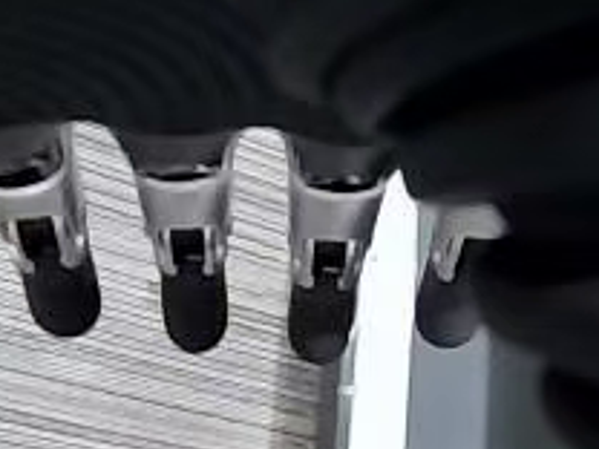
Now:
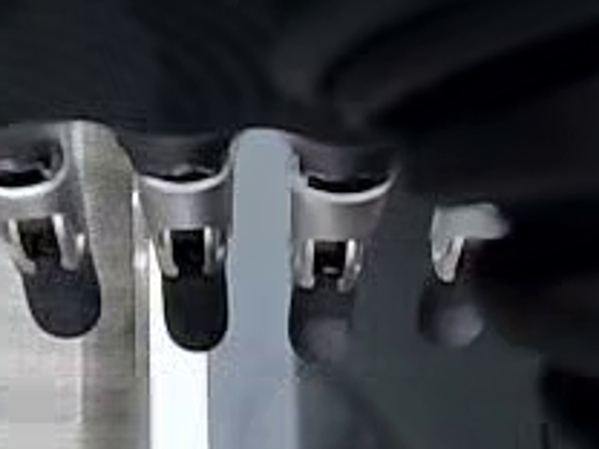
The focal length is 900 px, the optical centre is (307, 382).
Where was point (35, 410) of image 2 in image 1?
out of view
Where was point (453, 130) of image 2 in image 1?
on the gripper
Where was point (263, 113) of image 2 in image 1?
on the gripper
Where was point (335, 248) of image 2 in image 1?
on the gripper
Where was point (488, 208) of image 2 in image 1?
on the gripper
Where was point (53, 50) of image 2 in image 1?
on the gripper
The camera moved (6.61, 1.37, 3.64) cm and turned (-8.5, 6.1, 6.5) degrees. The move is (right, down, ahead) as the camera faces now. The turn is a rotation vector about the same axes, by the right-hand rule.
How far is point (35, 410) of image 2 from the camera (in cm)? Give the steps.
Same point in image 1: out of view, so can't triangulate
Depth ≈ 66.7 cm
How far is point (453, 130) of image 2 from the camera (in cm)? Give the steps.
Same point in image 1: it moves with the camera, so can't triangulate
Depth ≈ 7.8 cm
